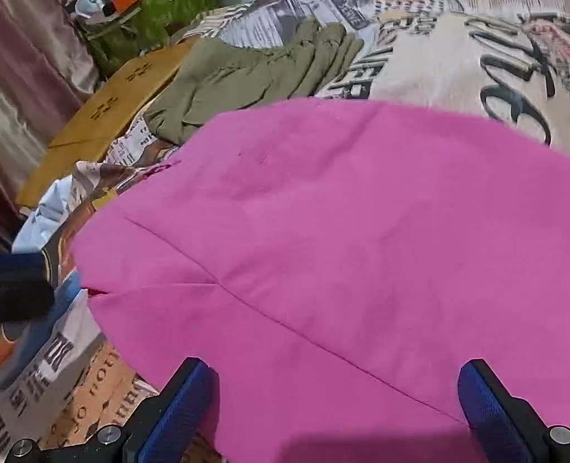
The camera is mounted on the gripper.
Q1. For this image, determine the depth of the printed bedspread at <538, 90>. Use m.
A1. Maybe 0.196 meters.

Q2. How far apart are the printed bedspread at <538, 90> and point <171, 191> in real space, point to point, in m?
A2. My estimate is 0.270 meters.

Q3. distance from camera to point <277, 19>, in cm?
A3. Approximately 51.9 centimeters.

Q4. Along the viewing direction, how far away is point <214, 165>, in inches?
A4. Point <214, 165> sits about 7.8 inches away.

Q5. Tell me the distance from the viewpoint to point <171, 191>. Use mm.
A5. That's 186 millimeters.

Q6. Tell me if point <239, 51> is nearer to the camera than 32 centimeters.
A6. no

